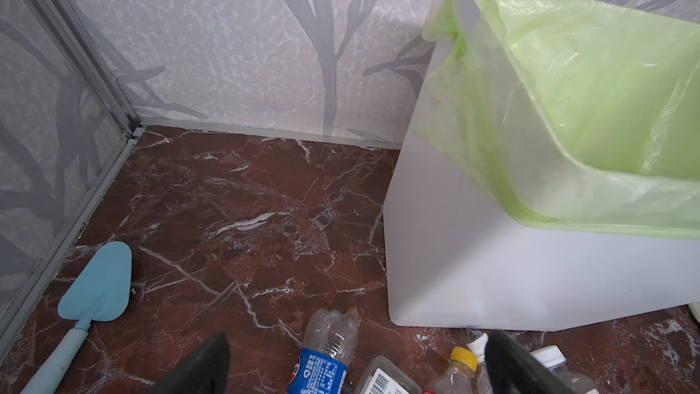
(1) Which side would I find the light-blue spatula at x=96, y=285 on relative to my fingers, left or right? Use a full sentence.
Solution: Compared with the jaws, the light-blue spatula at x=96, y=285 is off to the left.
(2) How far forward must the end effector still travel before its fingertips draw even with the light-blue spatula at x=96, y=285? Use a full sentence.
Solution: In the gripper's forward direction, the gap from the tips to the light-blue spatula at x=96, y=285 measures 0.184 meters.
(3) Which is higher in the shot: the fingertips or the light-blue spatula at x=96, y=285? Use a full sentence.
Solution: In the shot, the light-blue spatula at x=96, y=285 appears higher than the fingertips.
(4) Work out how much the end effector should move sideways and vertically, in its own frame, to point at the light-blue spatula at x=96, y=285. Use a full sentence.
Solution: The in-plane displacement from the gripper axis to the light-blue spatula at x=96, y=285 amounts to 0.322 meters left and 0.145 meters down.
